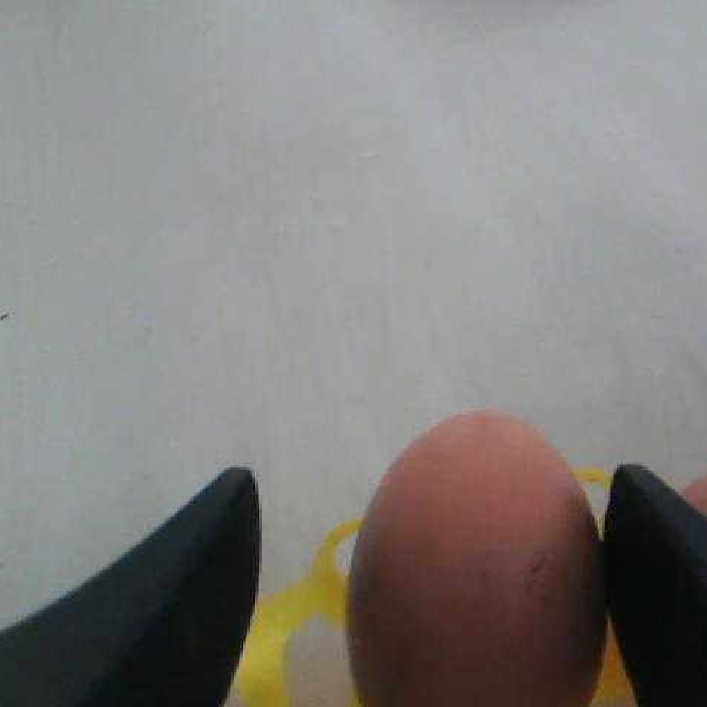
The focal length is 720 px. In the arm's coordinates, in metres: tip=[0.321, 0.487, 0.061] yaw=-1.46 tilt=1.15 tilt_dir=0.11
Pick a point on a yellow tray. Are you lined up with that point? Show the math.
Yellow tray: pixel (267, 641)
Going straight down, the gripper lands at: (433, 516)
Offset right in the picture ~ -0.031 m
Offset up in the picture ~ -0.006 m
Picture right, in the arm's axes = (cos(yaw), sin(yaw)) = (cos(-1.46), sin(-1.46)) = (0.111, -0.994)
Picture up, in the arm's axes = (-sin(yaw), cos(yaw)) = (0.994, 0.111)
Move = offset right * picture right + offset up * picture up = -0.031 * (0.111, -0.994) + (-0.006) * (0.994, 0.111) = (-0.009, 0.030) m
Goal = tip + move = (0.321, 0.487) + (-0.009, 0.030) = (0.312, 0.517) m
Length of the move = sqrt((-0.009)**2 + 0.030**2) = 0.031 m
Lined up (within 0.02 m)? 0.031 >= 0.02, so no
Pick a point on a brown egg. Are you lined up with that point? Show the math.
Brown egg: pixel (476, 560)
Going straight down, the gripper lands at: (433, 516)
Offset right in the picture ~ 0.006 m
Offset up in the picture ~ -0.015 m
Picture right, in the arm's axes = (cos(yaw), sin(yaw)) = (cos(-1.46), sin(-1.46)) = (0.111, -0.994)
Picture up, in the arm's axes = (-sin(yaw), cos(yaw)) = (0.994, 0.111)
Move = offset right * picture right + offset up * picture up = 0.006 * (0.111, -0.994) + (-0.015) * (0.994, 0.111) = (-0.014, -0.008) m
Goal = tip + move = (0.321, 0.487) + (-0.014, -0.008) = (0.307, 0.479) m
Length of the move = sqrt((-0.014)**2 + (-0.008)**2) = 0.016 m
Lined up (within 0.02 m)? 0.016 < 0.02, so yes
